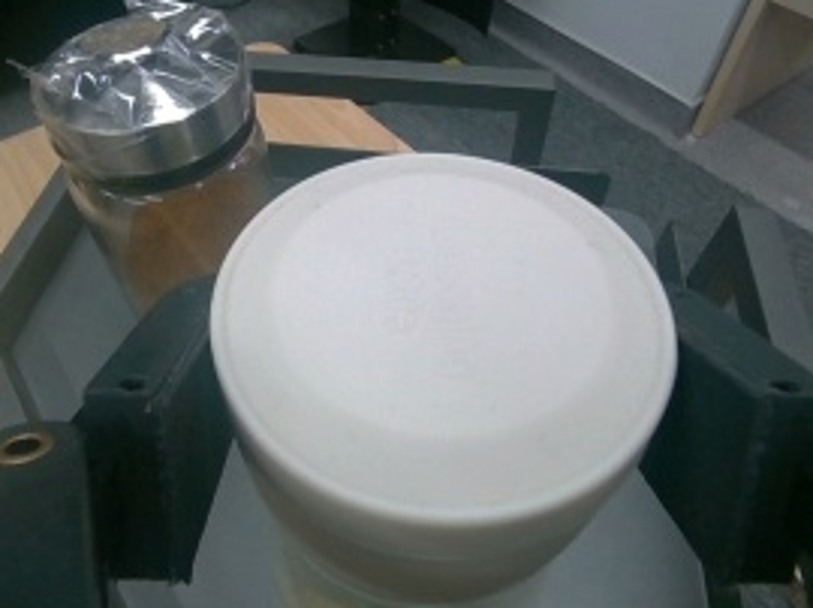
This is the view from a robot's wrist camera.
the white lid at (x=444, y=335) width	5.6 cm
